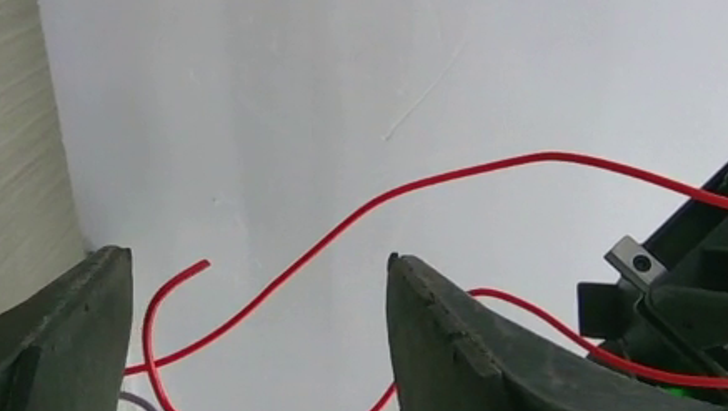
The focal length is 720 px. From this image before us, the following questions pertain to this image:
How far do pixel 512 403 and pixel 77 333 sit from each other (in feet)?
0.204

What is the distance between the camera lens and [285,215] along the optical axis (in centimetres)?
72.3

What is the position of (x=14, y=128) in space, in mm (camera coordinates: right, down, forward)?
(-296, -65, 573)

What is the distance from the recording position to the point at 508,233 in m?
0.723

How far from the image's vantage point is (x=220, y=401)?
828 mm

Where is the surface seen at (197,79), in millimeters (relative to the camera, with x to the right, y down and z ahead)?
(-158, -120, 663)

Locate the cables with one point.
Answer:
(528, 158)

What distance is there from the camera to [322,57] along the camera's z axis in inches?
25.68

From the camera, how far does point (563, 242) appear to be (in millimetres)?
725

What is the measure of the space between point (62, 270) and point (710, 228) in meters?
0.578

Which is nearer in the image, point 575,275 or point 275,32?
point 275,32

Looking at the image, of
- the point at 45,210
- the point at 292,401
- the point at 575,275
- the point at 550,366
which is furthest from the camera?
the point at 292,401

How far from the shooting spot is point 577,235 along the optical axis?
722mm

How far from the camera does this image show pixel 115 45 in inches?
25.56

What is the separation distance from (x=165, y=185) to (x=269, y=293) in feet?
0.512

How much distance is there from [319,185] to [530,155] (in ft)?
0.652

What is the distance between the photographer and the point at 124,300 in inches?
5.30

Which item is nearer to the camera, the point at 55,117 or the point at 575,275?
the point at 55,117
